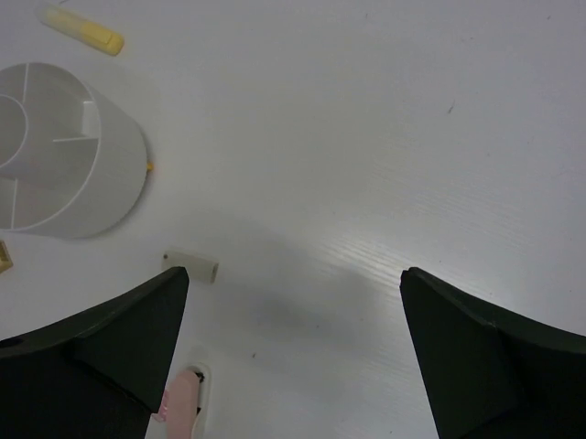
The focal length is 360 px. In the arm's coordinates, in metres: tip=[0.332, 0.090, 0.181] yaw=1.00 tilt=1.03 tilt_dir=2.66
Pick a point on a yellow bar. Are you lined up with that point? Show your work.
Yellow bar: at (81, 29)
Spot straight below the gripper: (325, 282)
Gap right in the image: about -0.268 m
Gap up in the image: about 0.286 m
Image right, in the arm's axes = (cos(yaw), sin(yaw)) = (cos(1.00), sin(1.00)) = (0.540, 0.841)
Image up, in the arm's axes = (-sin(yaw), cos(yaw)) = (-0.841, 0.540)
Move = gap right * image right + gap up * image up = -0.268 * (0.540, 0.841) + 0.286 * (-0.841, 0.540) = (-0.385, -0.071) m
Goal = tip + move = (0.332, 0.090) + (-0.385, -0.071) = (-0.053, 0.019) m
Distance to move = sqrt((-0.385)^2 + (-0.071)^2) = 0.391 m
Lined up (within 0.02 m)? 0.391 >= 0.02, so no
